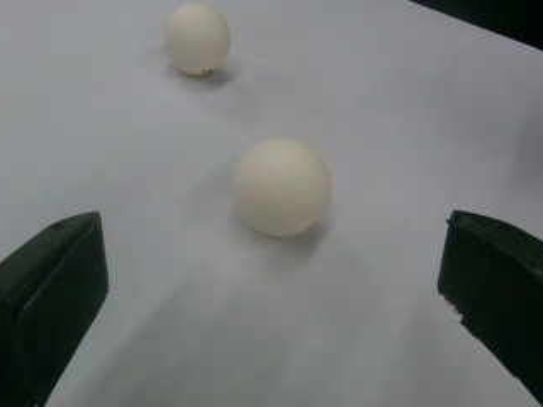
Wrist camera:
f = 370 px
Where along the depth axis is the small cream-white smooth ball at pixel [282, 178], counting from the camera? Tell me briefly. Approximately 13.5 cm.
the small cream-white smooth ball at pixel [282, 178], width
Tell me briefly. roughly 3.7 cm
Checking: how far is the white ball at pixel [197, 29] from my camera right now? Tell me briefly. Somewhere near 20.5 cm.
